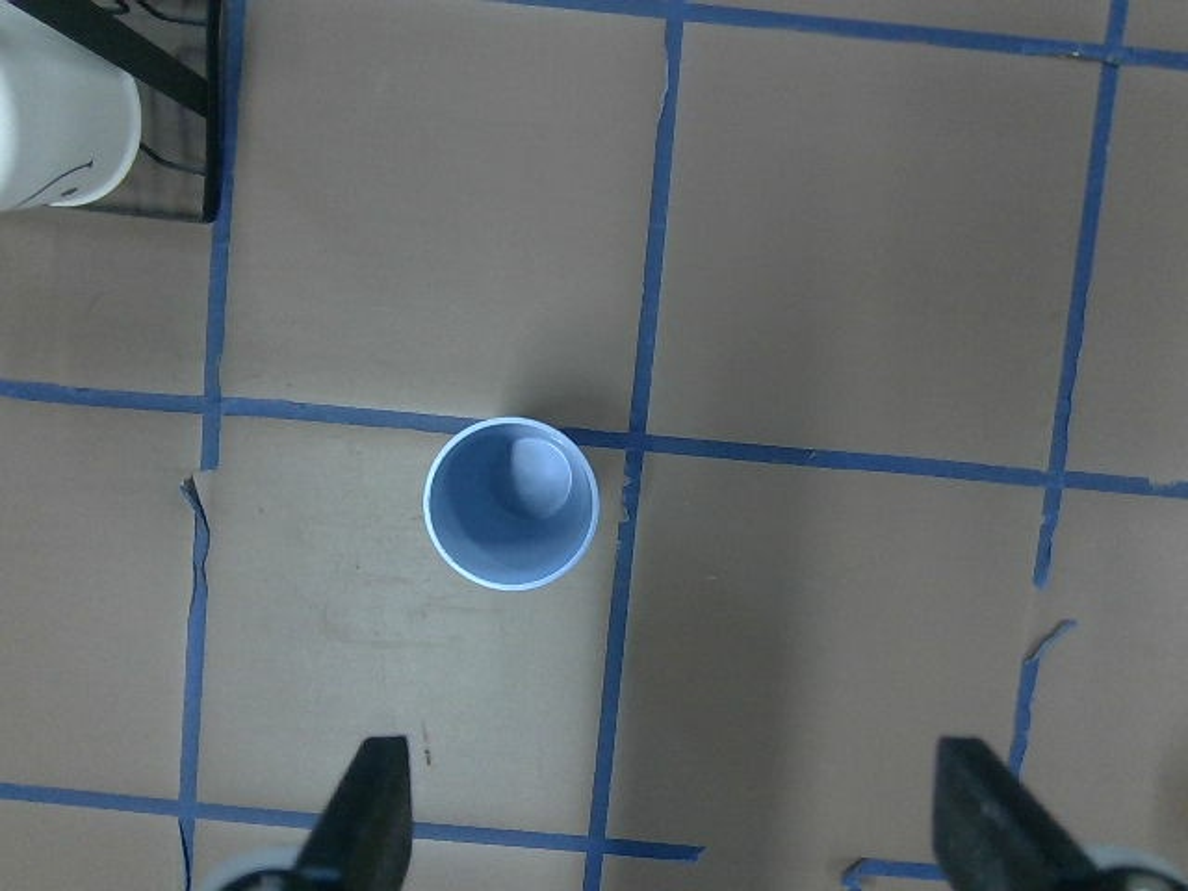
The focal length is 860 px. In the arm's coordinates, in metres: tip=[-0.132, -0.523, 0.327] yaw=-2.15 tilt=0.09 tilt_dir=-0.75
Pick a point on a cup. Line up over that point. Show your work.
Cup: at (509, 487)
Where the gripper would land: (617, 534)
Gap right in the image ≈ -0.060 m
Gap up in the image ≈ 0.029 m
Image right, in the arm's axes = (cos(yaw), sin(yaw)) = (cos(-2.15), sin(-2.15)) = (-0.547, -0.837)
Image up, in the arm's axes = (-sin(yaw), cos(yaw)) = (0.837, -0.547)
Move = gap right × image right + gap up × image up = -0.060 × (-0.547, -0.837) + 0.029 × (0.837, -0.547) = (0.057, 0.034) m
Goal = tip + move = (-0.132, -0.523) + (0.057, 0.034) = (-0.075, -0.489) m
Distance to move = √(0.057² + 0.034²) = 0.066 m
Lined up before the move (within 0.02 m)? 0.066 ≥ 0.02, so no
